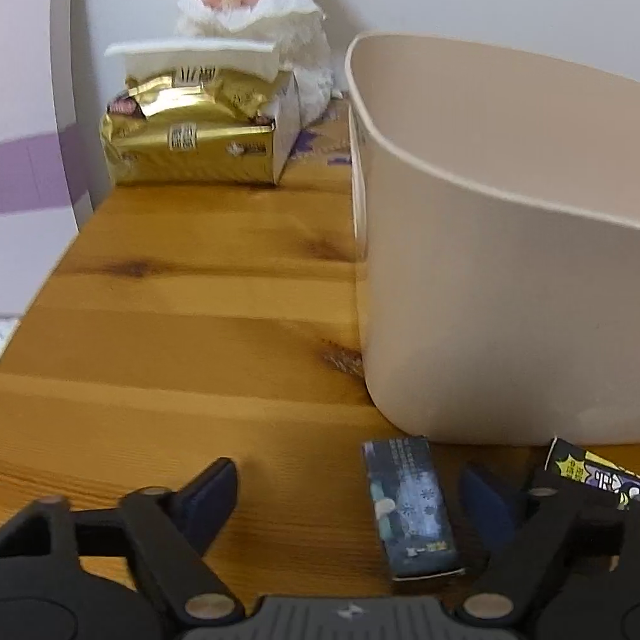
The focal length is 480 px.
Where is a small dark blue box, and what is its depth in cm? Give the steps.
Position in the image: (412, 509)
Endpoints: (375, 518), (443, 498)
Span in the image = sqrt((443 - 375)^2 + (518 - 498)^2) = 71 px
Physical span: about 2.3 cm
Distance from the camera = focal length * physical span / span in the image = 480 * 2.3 / 71 = 15.5 cm
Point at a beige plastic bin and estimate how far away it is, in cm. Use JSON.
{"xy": [572, 296], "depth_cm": 11.1}
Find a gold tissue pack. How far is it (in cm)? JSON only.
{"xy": [197, 131], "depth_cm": 29.6}
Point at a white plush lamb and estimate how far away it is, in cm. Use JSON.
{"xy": [255, 10], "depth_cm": 30.7}
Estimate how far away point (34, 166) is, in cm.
42.7
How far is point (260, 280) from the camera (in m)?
0.256
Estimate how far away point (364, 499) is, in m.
0.175
